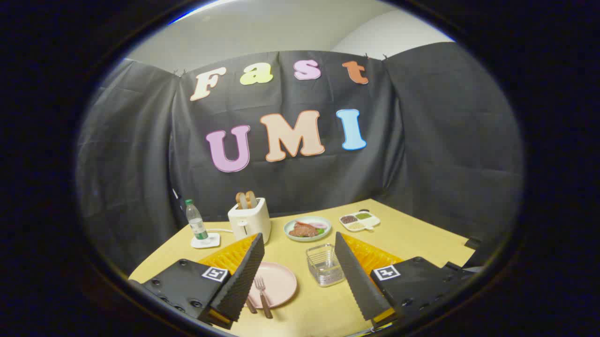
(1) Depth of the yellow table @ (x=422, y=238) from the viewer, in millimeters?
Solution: Approximately 383 millimeters.
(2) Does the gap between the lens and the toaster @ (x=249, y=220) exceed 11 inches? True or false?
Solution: True.
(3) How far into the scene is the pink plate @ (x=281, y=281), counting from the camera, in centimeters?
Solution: Approximately 32.3 centimeters.
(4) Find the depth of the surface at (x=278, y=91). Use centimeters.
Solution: Approximately 84.5 centimeters.
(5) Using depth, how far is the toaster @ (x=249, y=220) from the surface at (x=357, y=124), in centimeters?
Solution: Approximately 88.9 centimeters.
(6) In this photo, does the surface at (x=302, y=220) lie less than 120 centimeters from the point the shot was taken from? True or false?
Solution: True.
